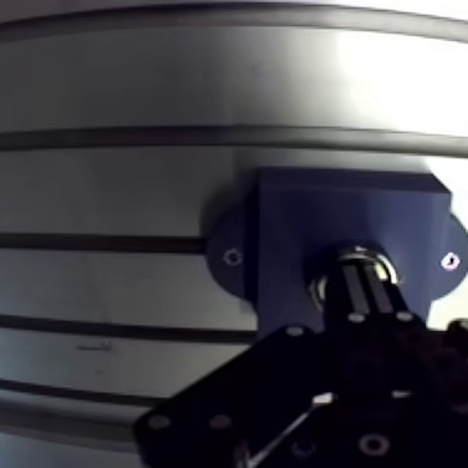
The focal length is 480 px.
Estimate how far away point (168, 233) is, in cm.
20.8
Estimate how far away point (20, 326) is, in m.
0.235
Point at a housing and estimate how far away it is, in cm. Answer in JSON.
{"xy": [346, 205], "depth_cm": 17.8}
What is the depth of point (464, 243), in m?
0.201
